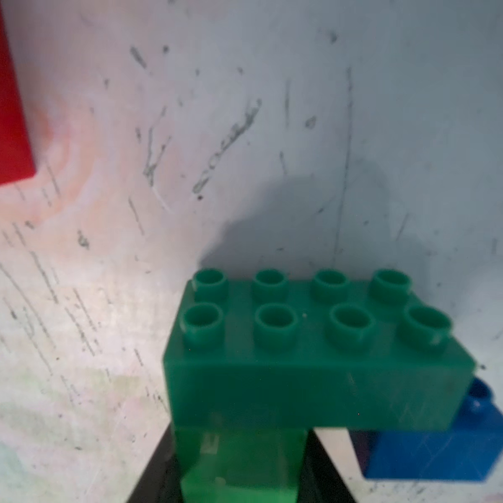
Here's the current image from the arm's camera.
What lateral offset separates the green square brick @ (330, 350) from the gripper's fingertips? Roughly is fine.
Right: 2 cm
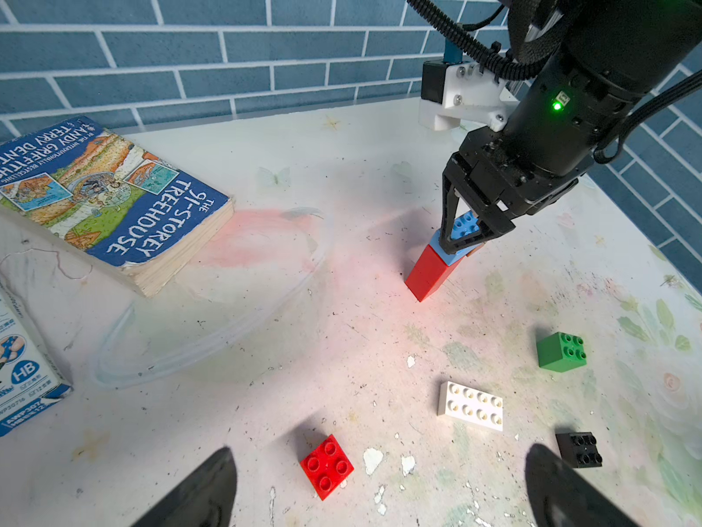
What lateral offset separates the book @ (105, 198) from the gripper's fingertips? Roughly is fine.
Left: 28 cm
